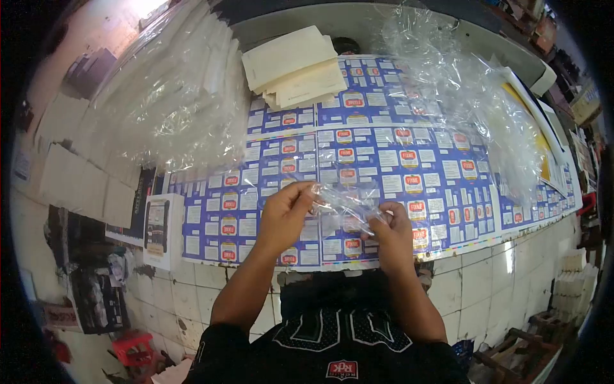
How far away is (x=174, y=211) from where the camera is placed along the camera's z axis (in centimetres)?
41.5

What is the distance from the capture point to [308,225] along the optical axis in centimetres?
39.7

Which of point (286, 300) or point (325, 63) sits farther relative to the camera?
point (286, 300)

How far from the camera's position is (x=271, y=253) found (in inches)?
10.88

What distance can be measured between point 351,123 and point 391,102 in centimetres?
13.1

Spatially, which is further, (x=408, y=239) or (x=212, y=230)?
(x=212, y=230)

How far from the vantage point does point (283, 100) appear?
1.323 feet

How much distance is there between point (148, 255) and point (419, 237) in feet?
2.255

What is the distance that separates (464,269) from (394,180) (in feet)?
3.493

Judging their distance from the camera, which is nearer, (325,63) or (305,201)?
(305,201)

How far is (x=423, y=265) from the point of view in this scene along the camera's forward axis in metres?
0.479

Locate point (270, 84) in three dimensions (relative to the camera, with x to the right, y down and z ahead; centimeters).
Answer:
(-10.0, -26.4, 41.6)

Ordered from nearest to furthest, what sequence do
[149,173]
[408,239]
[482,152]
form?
[408,239], [482,152], [149,173]

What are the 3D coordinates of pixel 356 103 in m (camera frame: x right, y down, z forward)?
(0.113, -0.228, 0.454)

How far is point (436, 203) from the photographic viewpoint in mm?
371

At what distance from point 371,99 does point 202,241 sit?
558mm

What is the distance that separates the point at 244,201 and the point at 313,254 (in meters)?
0.193

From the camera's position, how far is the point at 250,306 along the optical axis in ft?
0.932

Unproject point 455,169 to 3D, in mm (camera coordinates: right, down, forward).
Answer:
(345, -59, 379)

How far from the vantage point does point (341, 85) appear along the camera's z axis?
1.278ft

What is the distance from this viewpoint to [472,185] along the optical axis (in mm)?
366

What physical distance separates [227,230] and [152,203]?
0.863 ft

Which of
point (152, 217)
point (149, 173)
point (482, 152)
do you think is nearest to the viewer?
point (482, 152)
